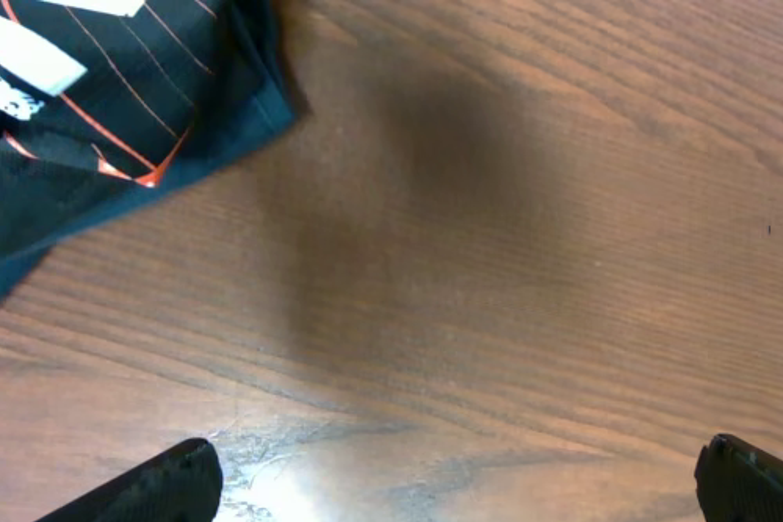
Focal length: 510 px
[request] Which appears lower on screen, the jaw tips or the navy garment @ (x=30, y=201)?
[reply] The jaw tips.
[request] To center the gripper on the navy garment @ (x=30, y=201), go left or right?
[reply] Left.
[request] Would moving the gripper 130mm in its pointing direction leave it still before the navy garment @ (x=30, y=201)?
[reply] No.
